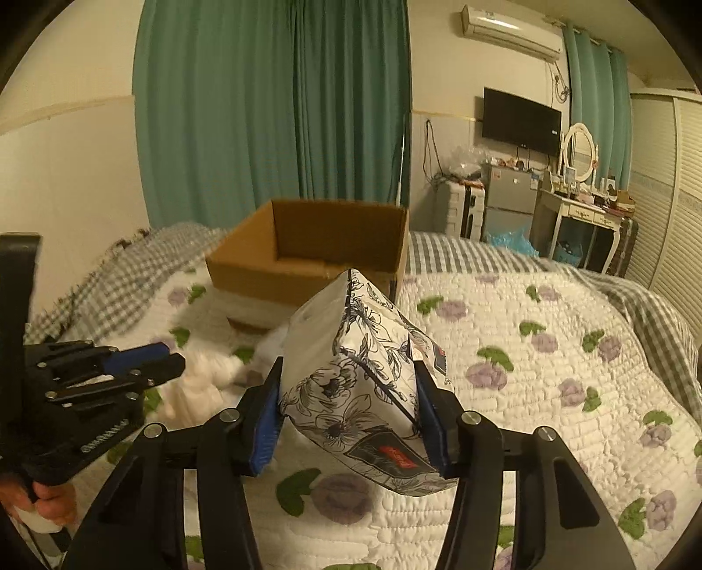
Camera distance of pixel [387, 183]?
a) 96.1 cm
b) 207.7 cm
b
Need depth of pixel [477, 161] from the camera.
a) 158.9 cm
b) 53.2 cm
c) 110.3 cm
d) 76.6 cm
a
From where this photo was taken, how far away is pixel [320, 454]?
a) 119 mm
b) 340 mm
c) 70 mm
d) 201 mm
d
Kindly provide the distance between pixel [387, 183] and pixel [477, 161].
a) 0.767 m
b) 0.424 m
a
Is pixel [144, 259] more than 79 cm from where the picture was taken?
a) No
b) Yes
a
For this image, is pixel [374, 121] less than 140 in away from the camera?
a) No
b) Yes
b
